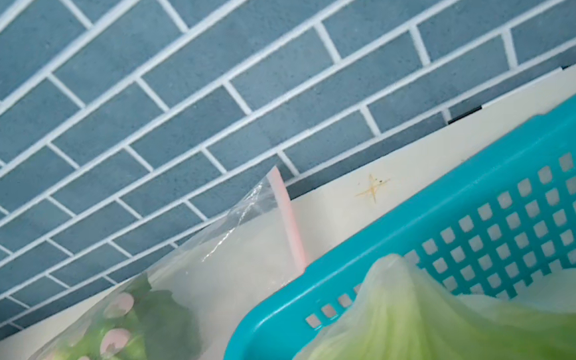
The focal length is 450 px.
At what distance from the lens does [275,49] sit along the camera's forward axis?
0.396m

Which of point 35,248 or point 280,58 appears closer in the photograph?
point 280,58

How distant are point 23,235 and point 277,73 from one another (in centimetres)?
38.2

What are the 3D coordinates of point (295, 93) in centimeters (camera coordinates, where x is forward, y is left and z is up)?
(42.0, -0.9, 6.8)

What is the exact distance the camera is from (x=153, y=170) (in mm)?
491

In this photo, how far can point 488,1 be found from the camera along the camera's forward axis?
14.06 inches

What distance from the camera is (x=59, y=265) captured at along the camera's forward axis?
59.9 cm

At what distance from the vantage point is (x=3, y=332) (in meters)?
0.700

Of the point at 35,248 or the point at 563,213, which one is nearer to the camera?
the point at 563,213

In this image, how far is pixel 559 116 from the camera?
0.211 meters

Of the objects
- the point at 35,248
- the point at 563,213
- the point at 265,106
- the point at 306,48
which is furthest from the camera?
the point at 35,248

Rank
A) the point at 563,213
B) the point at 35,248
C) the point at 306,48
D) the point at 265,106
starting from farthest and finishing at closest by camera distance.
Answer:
the point at 35,248 > the point at 265,106 > the point at 306,48 > the point at 563,213

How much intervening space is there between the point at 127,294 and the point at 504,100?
1.188ft

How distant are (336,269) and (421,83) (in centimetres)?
22.7

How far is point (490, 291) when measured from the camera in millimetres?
242

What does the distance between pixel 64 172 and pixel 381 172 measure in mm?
333

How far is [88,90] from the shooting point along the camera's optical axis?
0.433 m

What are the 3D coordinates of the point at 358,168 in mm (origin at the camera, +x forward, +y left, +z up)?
(452, -72, 7)

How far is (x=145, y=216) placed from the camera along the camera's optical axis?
538 millimetres

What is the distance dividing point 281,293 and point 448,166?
0.703ft

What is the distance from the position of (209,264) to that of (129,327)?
0.147 meters

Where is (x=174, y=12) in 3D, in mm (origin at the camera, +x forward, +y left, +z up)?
(382, 86, 117)

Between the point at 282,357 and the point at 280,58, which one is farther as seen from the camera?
the point at 280,58
